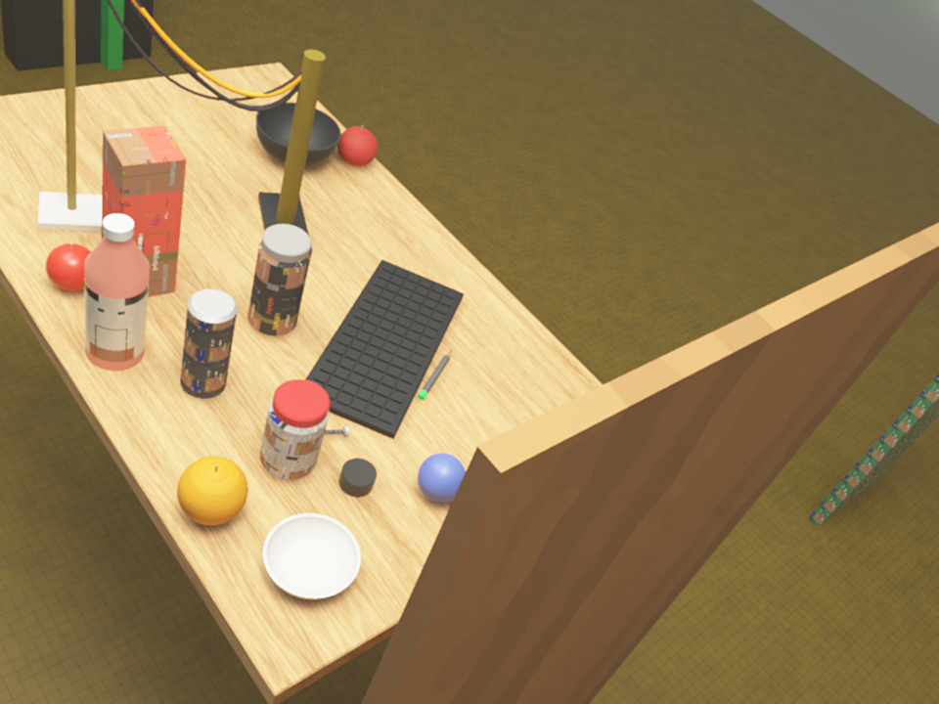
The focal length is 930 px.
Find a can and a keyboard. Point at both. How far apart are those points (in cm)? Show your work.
Can: pixel (207, 343), depth ≈ 102.0 cm
Keyboard: pixel (384, 347), depth ≈ 121.0 cm
Offset in the image plane ≈ 17.8 cm
Depth offset = 121.0 - 102.0 = 19.0 cm
Straight-line distance = sqrt(offset in the image plane^2 + depth offset^2) = sqrt(17.8^2 + 19.0^2) = 26.0 cm
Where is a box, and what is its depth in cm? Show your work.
Position in the image: (147, 196)
Opposite edges: (102, 211), (181, 211)
Size in the image = 181 - 102 = 79 px
Physical size ≈ 9.6 cm
Depth = focal length * physical size / size in the image = 930 * 9.6 / 79 = 113.0 cm
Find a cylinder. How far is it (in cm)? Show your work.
Position in the image: (357, 477)
Opposite edges: (351, 496), (363, 459)
Size in the image = sqrt((363 - 351)^2 + (496 - 459)^2) = 39 px
Physical size ≈ 4.4 cm
Depth = focal length * physical size / size in the image = 930 * 4.4 / 39 = 104.9 cm
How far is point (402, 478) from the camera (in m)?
1.09
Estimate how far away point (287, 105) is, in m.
1.48
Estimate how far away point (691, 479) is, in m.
0.82
